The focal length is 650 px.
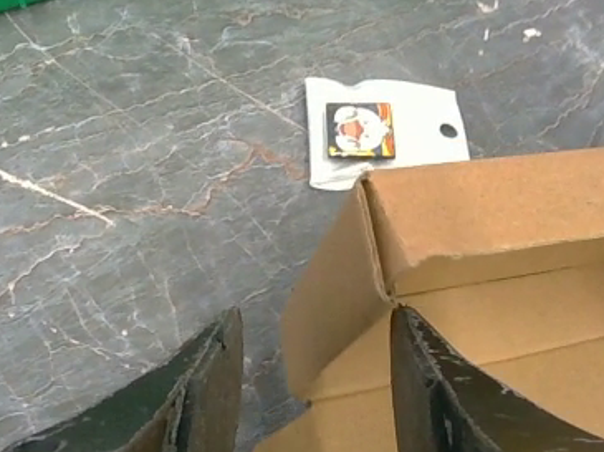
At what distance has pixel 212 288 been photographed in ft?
0.74

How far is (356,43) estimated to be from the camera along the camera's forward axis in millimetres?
288

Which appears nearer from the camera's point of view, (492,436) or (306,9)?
(492,436)

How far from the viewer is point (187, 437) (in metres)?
0.09

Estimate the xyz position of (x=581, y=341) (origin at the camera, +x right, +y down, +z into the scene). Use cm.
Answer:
(9.4, 3.9, 21.4)

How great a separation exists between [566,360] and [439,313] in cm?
4.8

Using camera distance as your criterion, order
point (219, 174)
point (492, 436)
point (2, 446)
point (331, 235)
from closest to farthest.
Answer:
1. point (492, 436)
2. point (331, 235)
3. point (2, 446)
4. point (219, 174)

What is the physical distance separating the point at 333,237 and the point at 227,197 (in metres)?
0.10

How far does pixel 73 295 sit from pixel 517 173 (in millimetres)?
150

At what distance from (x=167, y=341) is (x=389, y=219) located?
0.378 feet

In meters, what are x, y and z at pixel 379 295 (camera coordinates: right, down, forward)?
(0.015, 0.014, 0.126)

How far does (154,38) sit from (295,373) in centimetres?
15.7

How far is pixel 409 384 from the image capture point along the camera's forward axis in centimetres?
11.3

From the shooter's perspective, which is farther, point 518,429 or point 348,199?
point 348,199

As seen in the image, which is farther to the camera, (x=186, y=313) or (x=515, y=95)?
(x=515, y=95)

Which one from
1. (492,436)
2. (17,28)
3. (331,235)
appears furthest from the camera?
(17,28)

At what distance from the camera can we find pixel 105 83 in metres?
0.26

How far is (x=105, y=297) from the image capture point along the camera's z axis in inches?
8.63

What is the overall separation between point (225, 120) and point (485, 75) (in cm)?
11.8

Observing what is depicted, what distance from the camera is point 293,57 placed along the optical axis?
280 millimetres

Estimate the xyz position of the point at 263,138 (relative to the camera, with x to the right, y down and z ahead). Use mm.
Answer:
(-15, -34, 258)

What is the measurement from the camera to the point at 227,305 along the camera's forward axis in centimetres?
22.3

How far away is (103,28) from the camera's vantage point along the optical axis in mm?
275
